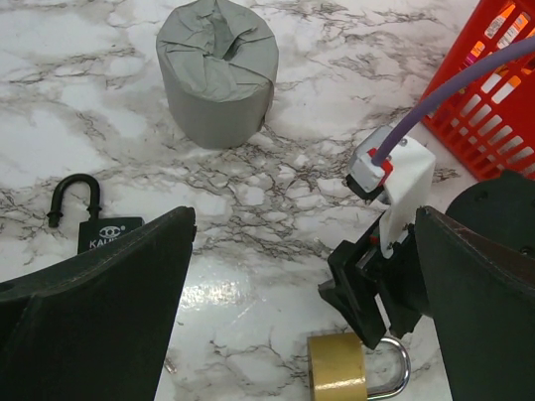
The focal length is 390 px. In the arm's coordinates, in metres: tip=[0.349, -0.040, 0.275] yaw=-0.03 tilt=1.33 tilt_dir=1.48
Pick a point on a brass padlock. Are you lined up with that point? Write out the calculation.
Brass padlock: pixel (335, 355)
Going straight down, the gripper lands at: (249, 298)
Error right in the image ≈ 0.082 m
Error up in the image ≈ -0.051 m
Image right, in the arm's axes = (cos(yaw), sin(yaw)) = (cos(-0.03), sin(-0.03)) = (1.000, -0.030)
Image up, in the arm's axes = (-sin(yaw), cos(yaw)) = (0.030, 1.000)
Move = error right × image right + error up × image up = 0.082 × (1.000, -0.030) + (-0.051) × (0.030, 1.000) = (0.080, -0.053) m
Goal = tip + move = (0.349, -0.040) + (0.080, -0.053) = (0.429, -0.093) m
Distance to move = √(0.080² + (-0.053)²) = 0.096 m
Lined up (within 0.02 m)? 0.096 ≥ 0.02, so no
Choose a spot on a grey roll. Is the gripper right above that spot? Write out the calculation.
Grey roll: pixel (216, 49)
Going straight down, the gripper lands at: (249, 298)
Error right in the image ≈ -0.053 m
Error up in the image ≈ 0.190 m
Image right, in the arm's axes = (cos(yaw), sin(yaw)) = (cos(-0.03), sin(-0.03)) = (1.000, -0.030)
Image up, in the arm's axes = (-sin(yaw), cos(yaw)) = (0.030, 1.000)
Move = error right × image right + error up × image up = -0.053 × (1.000, -0.030) + 0.190 × (0.030, 1.000) = (-0.047, 0.192) m
Goal = tip + move = (0.349, -0.040) + (-0.047, 0.192) = (0.302, 0.152) m
Distance to move = √((-0.047)² + 0.192²) = 0.198 m
Lined up (within 0.02 m)? 0.198 ≥ 0.02, so no
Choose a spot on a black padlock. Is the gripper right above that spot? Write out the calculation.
Black padlock: pixel (97, 231)
Going straight down, the gripper lands at: (249, 298)
Error right in the image ≈ -0.138 m
Error up in the image ≈ 0.048 m
Image right, in the arm's axes = (cos(yaw), sin(yaw)) = (cos(-0.03), sin(-0.03)) = (1.000, -0.030)
Image up, in the arm's axes = (-sin(yaw), cos(yaw)) = (0.030, 1.000)
Move = error right × image right + error up × image up = -0.138 × (1.000, -0.030) + 0.048 × (0.030, 1.000) = (-0.137, 0.052) m
Goal = tip + move = (0.349, -0.040) + (-0.137, 0.052) = (0.212, 0.012) m
Distance to move = √((-0.137)² + 0.052²) = 0.147 m
Lined up (within 0.02 m)? 0.147 ≥ 0.02, so no
